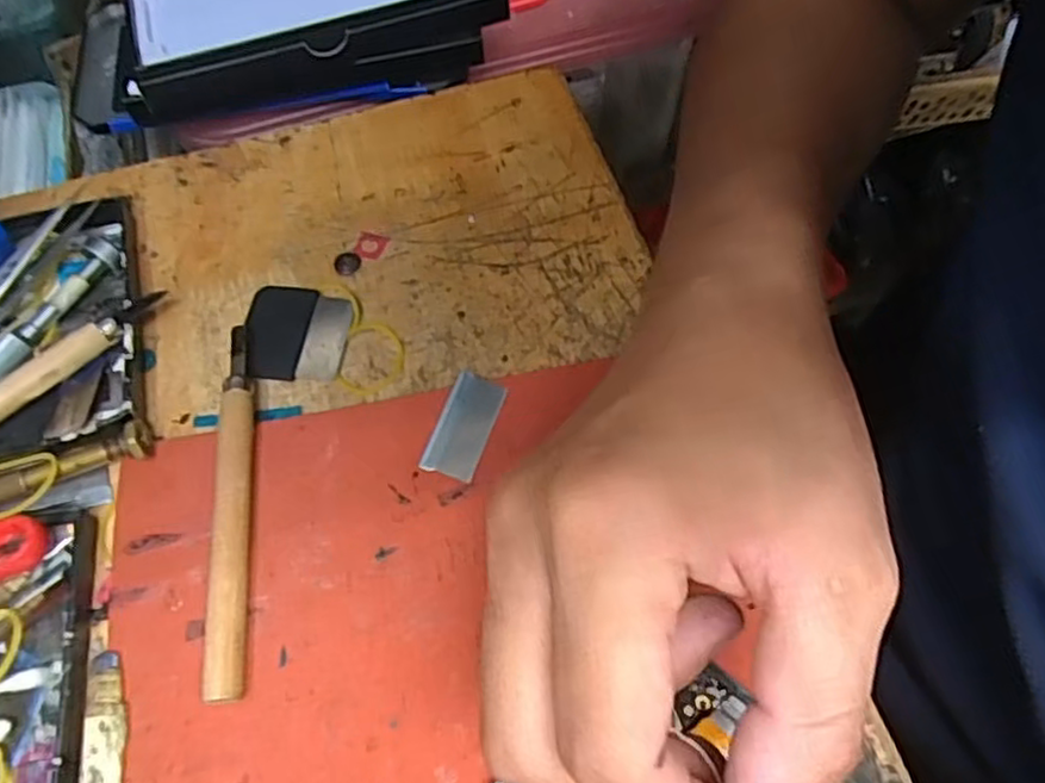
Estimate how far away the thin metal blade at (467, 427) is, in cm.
27.3
